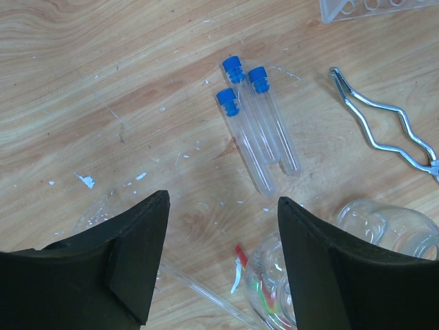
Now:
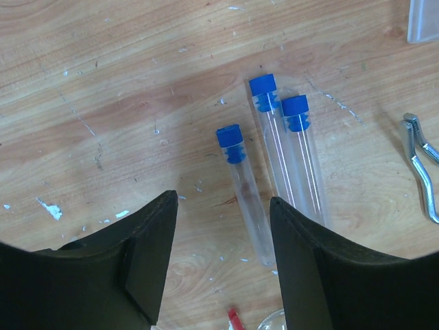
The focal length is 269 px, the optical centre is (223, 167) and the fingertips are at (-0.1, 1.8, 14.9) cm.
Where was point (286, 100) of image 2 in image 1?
[250, 72]
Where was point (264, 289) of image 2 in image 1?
[259, 226]
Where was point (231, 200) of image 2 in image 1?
[223, 153]
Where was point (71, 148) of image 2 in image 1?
[101, 130]
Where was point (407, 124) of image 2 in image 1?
[332, 73]
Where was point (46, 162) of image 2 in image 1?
[82, 143]
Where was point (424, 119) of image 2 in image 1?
[348, 76]
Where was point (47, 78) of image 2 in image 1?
[83, 81]
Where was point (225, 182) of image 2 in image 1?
[217, 140]
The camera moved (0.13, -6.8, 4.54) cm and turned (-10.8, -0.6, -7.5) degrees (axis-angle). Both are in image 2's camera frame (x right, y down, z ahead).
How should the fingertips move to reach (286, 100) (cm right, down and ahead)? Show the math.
Match in image 1: (250, 72)
Lens distortion: small
Corrected for the turn = (250, 72) rotated by (10.8, 0.6, 7.5) degrees = (272, 15)
Disparity in y = 15 − 100 = -85 px
Pixels from centre = 15 − 167 = -152 px
Depth = (focal length × move down − pixels from centre × move ahead) / disparity = (269 × (-6.8) − (-152) × 4.54) / (-85) = (-1829.2 − (-690.08)) / (-85) = -1139.12 / (-85) = 13.4 cm
Right of the camera = (x − centre x) × depth / focal length = (286 − 223) × 13.4 / 269 = 3.1 cm
Down from the camera = (y − centre y) × depth / focal length = (100 − 167) × 13.4 / 269 = -3.3 cm
Offset = (right, down, depth) − fingertips = (3.1, -3.3, 13.4) − (-0.1, 1.8, 14.9) = (3.2, -5.1, -1.5) cm
Would the fingertips close on that exact spot? no
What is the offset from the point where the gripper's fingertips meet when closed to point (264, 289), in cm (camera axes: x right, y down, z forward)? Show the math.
Match in image 1: (259, 226)
Lens distortion: small
Corrected for the turn = (259, 226) rotated by (10.8, 0.6, 7.5) degrees = (256, 179)
Disparity in y = 179 − 289 = -110 px
Pixels from centre = 179 − 167 = 12 px
Depth = (focal length × move down − pixels from centre × move ahead) / disparity = (269 × (-6.8) − 12 × 4.54) / (-110) = (-1829.2 − 54.48) / (-110) = -1883.68 / (-110) = 17.1 cm
Right of the camera = (x − centre x) × depth / focal length = (264 − 223) × 17.1 / 269 = 2.6 cm
Down from the camera = (y − centre y) × depth / focal length = (289 − 167) × 17.1 / 269 = 7.8 cm
Offset = (right, down, depth) − fingertips = (2.6, 7.8, 17.1) − (-0.1, 1.8, 14.9) = (2.7, 6.0, 2.2) cm
Would the fingertips close on that exact spot? no
